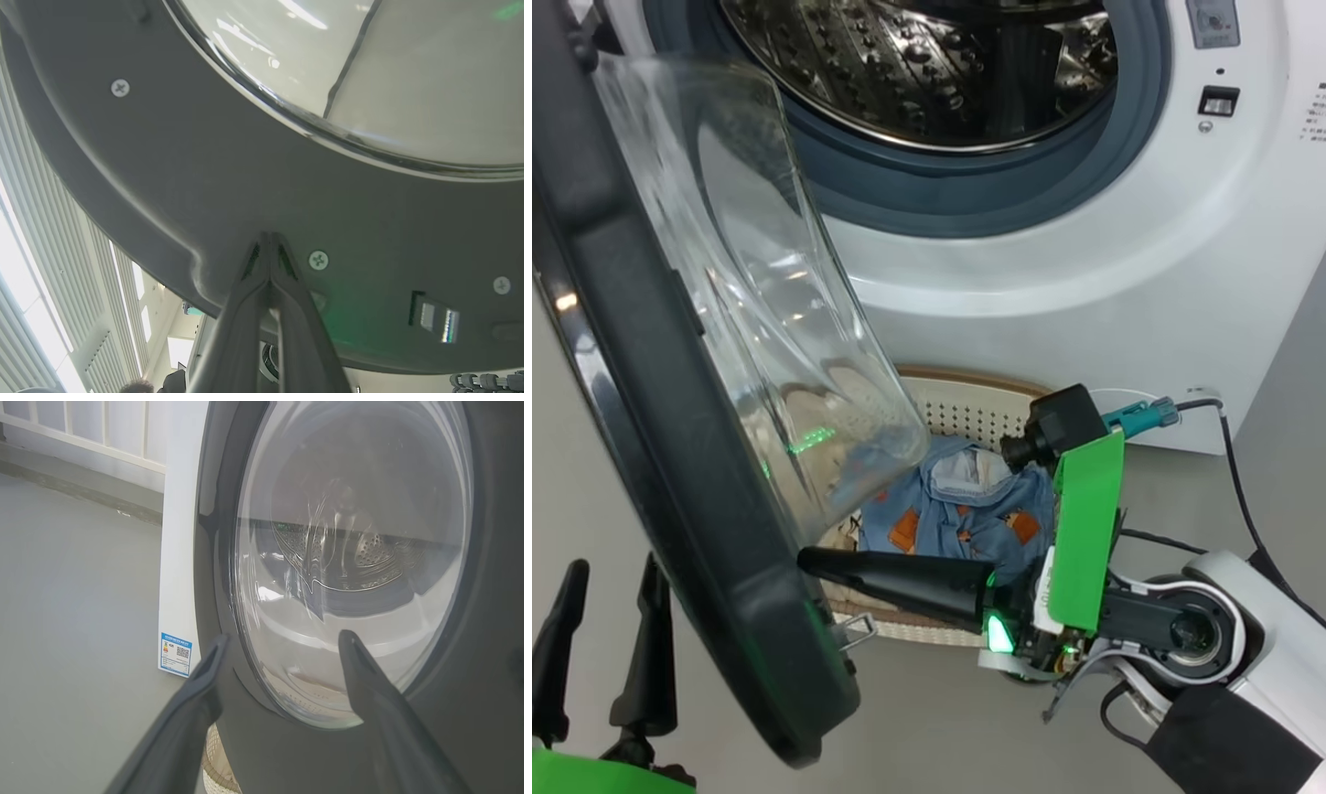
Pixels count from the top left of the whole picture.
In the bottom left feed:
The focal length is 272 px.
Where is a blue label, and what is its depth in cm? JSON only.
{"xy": [177, 652], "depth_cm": 55.7}
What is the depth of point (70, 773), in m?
0.41
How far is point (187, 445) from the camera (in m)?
0.37
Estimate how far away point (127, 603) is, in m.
0.76
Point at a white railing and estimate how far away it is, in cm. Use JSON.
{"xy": [70, 428], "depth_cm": 109.3}
